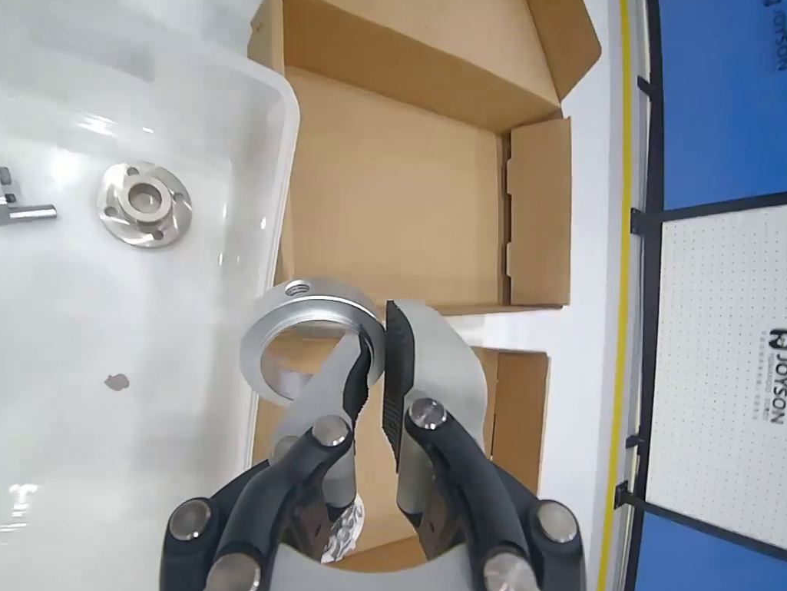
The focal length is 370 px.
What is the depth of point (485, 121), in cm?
40.1
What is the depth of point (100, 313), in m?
0.237
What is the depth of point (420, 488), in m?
0.083
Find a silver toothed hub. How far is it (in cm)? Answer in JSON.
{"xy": [143, 205], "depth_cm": 23.9}
